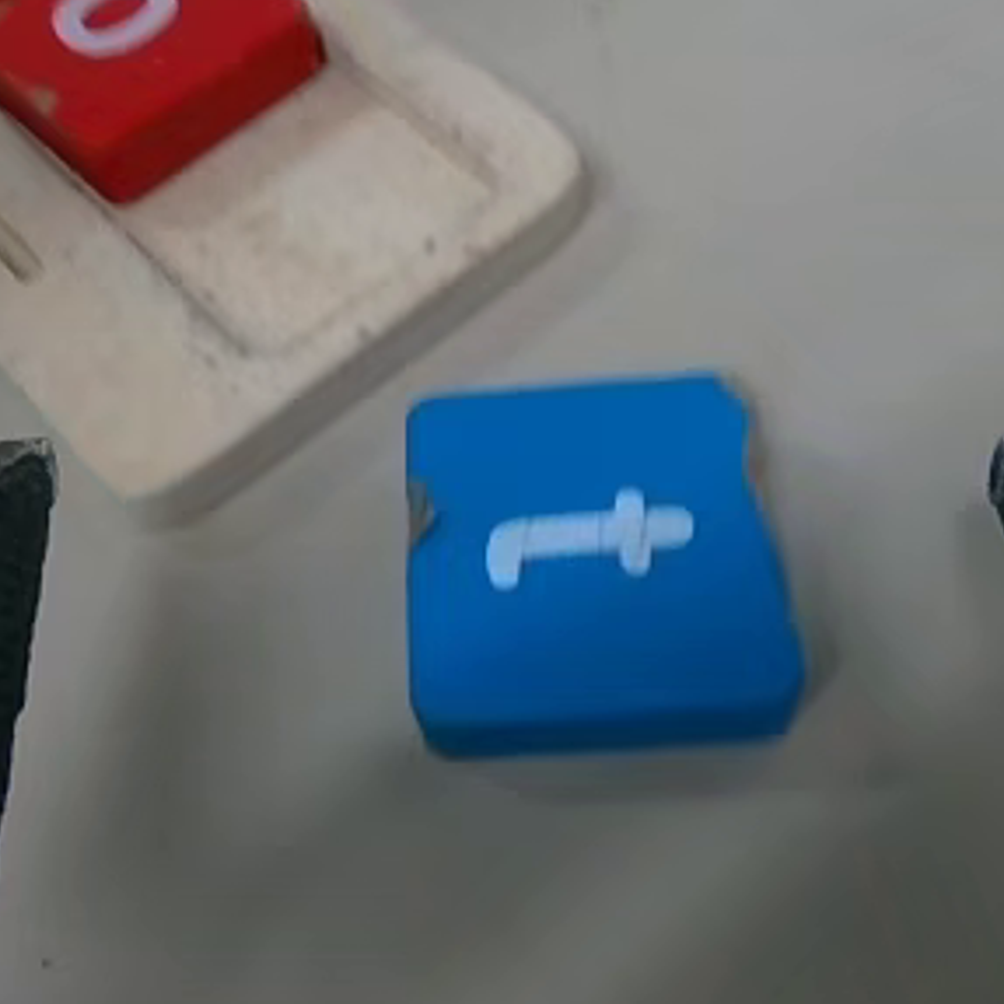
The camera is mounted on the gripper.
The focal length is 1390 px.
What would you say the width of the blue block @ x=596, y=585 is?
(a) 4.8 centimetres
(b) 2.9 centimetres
b
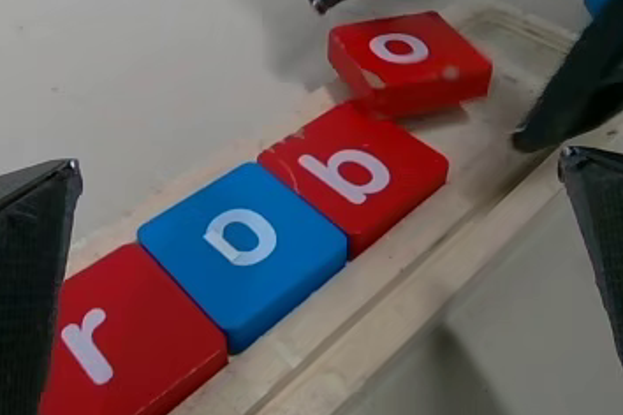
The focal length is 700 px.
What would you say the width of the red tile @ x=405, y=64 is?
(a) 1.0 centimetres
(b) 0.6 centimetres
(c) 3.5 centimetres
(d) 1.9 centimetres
c
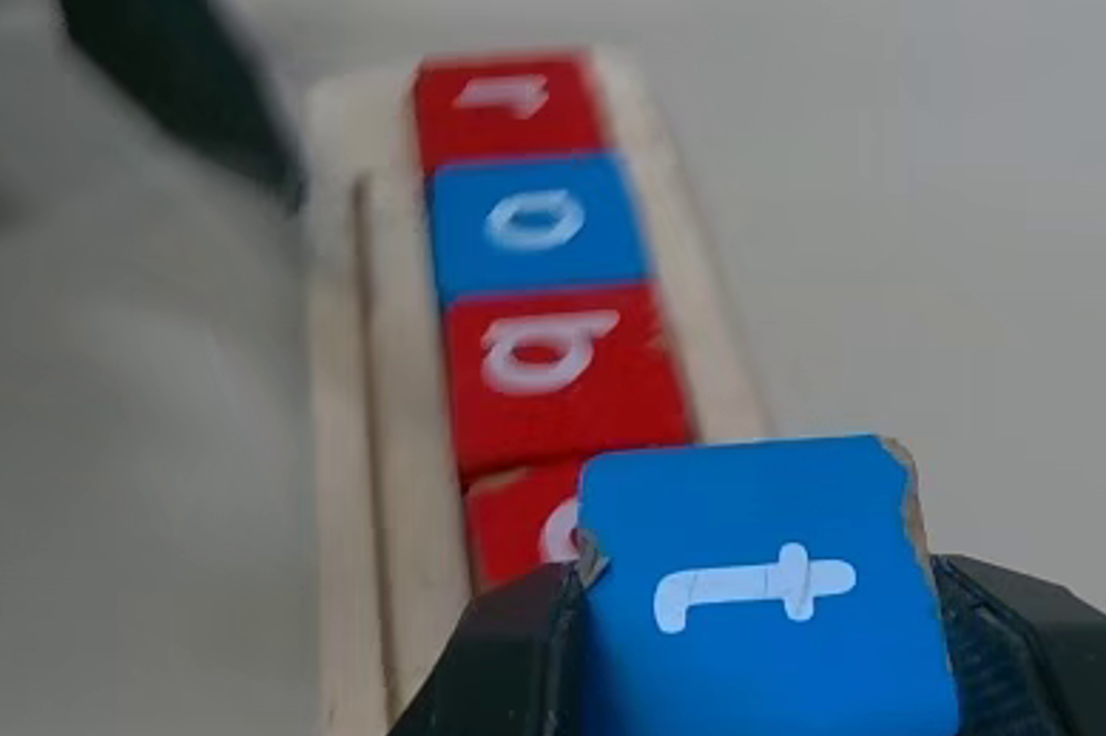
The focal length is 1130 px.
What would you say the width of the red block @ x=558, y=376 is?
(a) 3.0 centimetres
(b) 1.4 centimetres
a
